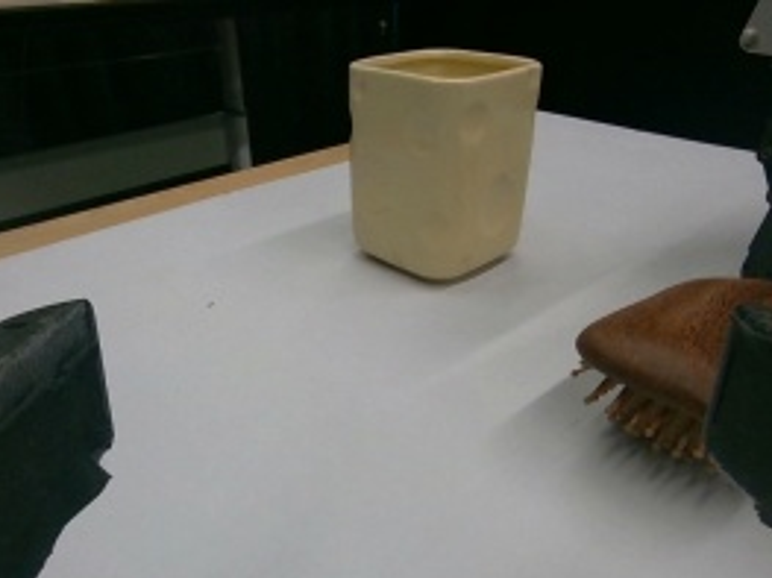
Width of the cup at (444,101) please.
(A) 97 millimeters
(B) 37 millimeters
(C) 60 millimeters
A
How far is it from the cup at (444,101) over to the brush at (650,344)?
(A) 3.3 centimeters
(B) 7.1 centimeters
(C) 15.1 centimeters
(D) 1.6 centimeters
C
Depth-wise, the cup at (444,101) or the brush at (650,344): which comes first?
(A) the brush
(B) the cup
A
